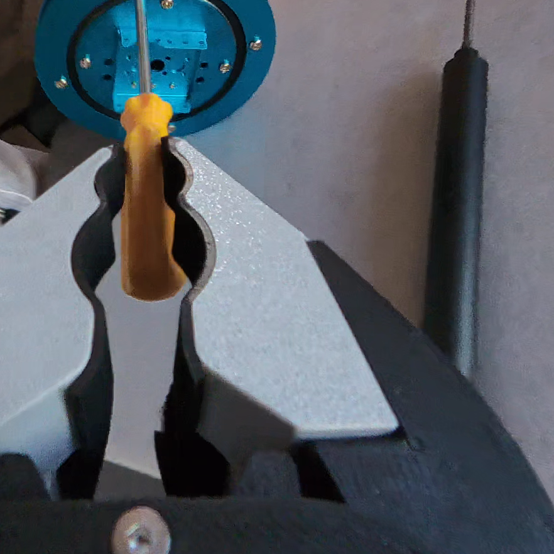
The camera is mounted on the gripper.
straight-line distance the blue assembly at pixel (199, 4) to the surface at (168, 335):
15.7 cm
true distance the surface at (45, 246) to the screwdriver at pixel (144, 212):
4.0 cm
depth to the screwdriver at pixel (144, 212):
12.4 cm
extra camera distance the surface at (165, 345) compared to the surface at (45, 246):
16.2 cm
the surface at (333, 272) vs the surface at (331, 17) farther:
the surface at (331, 17)
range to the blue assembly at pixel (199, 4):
21.0 cm
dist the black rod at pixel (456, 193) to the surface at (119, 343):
16.8 cm
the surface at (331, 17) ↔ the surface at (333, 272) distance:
23.7 cm
